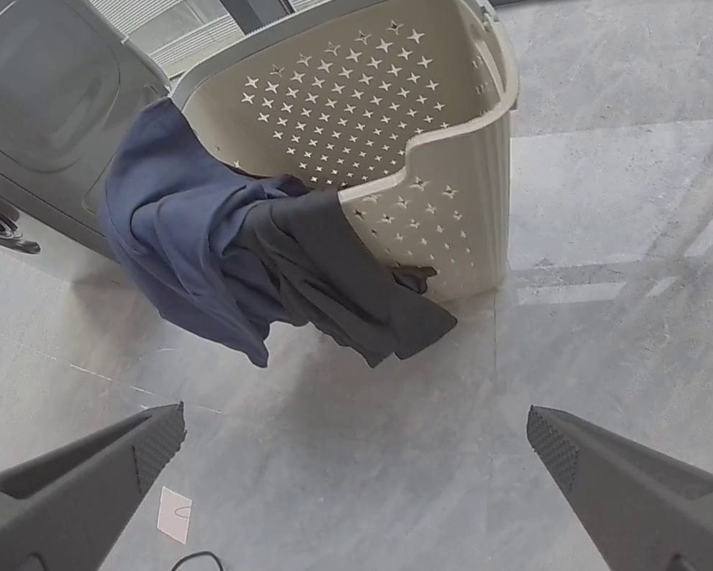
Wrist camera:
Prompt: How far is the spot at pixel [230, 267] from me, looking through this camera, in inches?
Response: 12.4

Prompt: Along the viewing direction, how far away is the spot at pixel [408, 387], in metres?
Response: 0.526

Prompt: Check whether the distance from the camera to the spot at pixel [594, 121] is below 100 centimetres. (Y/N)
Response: Y

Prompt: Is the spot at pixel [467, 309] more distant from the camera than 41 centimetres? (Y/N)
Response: Y

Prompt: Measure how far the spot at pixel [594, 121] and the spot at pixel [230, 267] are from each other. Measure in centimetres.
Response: 62.7

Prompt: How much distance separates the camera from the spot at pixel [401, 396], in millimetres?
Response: 525

